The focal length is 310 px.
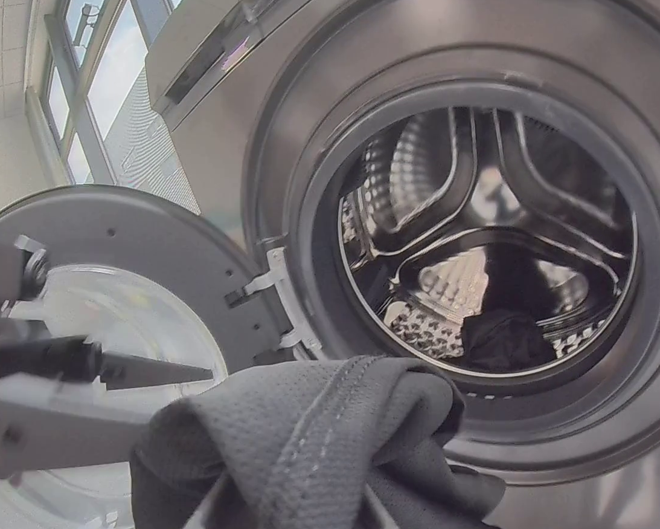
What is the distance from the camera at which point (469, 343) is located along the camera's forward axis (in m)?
0.42

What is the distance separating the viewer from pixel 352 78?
218 millimetres

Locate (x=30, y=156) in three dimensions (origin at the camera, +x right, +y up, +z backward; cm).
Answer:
(-338.0, 123.7, -248.4)

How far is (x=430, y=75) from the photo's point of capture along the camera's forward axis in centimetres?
18.7

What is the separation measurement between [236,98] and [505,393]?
0.42 m

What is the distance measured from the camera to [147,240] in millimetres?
281

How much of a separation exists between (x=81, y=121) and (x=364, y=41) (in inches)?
113.51

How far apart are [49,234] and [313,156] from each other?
0.28 metres

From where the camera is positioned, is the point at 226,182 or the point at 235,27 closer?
the point at 235,27

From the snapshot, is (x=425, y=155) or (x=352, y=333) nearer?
(x=352, y=333)

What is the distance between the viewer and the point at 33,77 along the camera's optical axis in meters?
2.11

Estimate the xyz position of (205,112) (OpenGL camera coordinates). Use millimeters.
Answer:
(-133, 168, -305)

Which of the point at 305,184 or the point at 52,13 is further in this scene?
the point at 52,13

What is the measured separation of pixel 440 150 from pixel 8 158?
4.25 metres

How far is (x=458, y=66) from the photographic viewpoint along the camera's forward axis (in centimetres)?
17.7

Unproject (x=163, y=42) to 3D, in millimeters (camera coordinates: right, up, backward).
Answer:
(-193, 269, -293)

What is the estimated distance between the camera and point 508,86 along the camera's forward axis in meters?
0.16

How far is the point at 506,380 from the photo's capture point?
32.5cm

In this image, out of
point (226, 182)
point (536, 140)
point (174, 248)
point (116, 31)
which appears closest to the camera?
point (174, 248)

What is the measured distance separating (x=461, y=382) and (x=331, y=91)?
1.106 feet

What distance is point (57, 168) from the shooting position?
262.5cm

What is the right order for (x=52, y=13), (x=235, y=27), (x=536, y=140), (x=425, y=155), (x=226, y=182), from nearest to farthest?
1. (x=235, y=27)
2. (x=226, y=182)
3. (x=536, y=140)
4. (x=425, y=155)
5. (x=52, y=13)

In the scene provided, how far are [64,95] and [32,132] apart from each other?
1.28 metres
